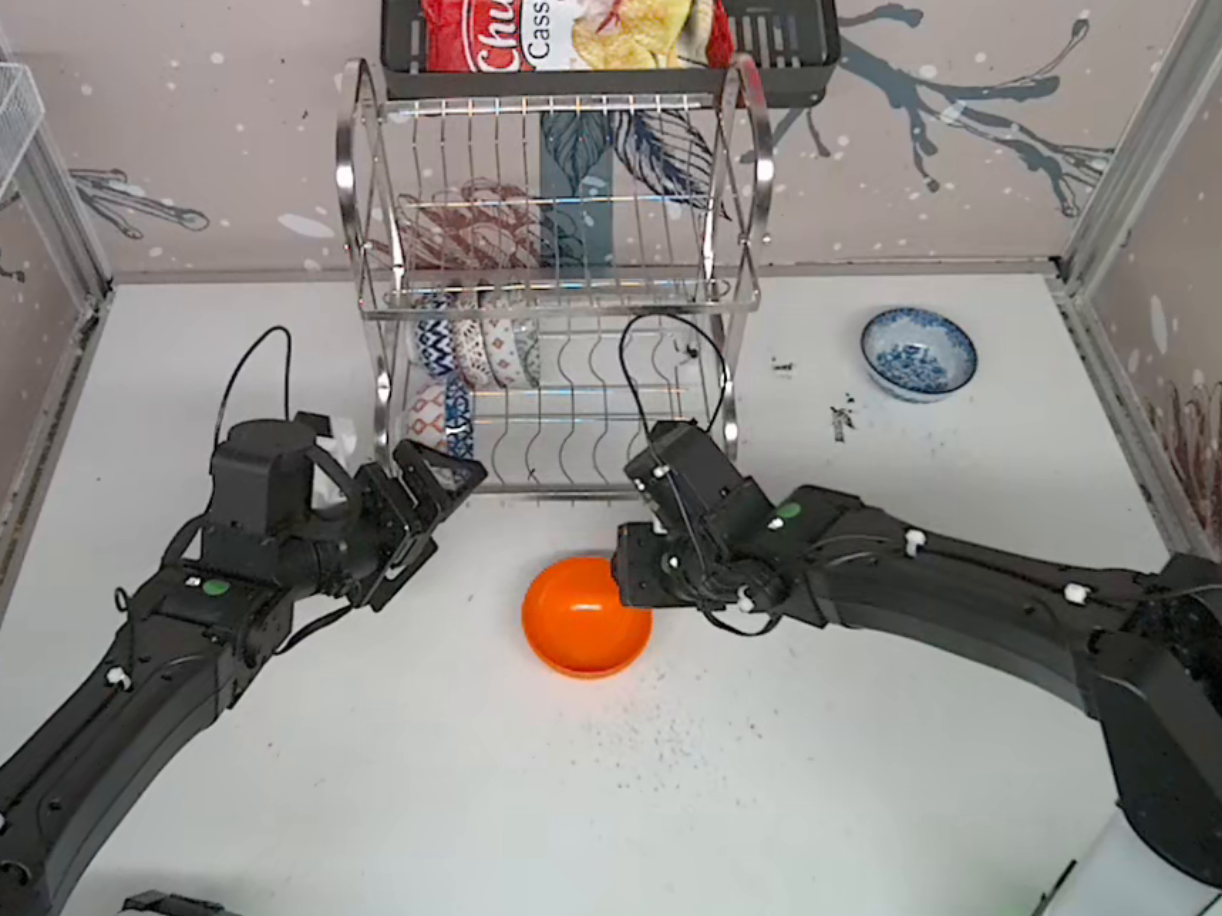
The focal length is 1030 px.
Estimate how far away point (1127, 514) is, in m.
1.034
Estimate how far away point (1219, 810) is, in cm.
45.2
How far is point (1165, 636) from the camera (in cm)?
51.5
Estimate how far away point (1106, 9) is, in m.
1.038
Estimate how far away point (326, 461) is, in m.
0.673
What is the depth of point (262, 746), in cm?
88.0
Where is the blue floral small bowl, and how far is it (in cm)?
(912, 352), 114.6 cm
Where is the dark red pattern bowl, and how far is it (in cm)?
(471, 337), 100.5 cm
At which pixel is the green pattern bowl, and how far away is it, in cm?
(531, 344), 111.3 cm
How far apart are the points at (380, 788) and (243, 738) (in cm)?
12.6
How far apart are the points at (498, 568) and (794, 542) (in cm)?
40.0
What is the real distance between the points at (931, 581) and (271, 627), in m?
0.384
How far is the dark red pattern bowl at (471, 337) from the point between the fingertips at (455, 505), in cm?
21.9
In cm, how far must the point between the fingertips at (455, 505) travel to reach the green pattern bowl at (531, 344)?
31.4
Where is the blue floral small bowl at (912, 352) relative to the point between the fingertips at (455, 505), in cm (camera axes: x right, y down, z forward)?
48.2, -12.7, 31.0
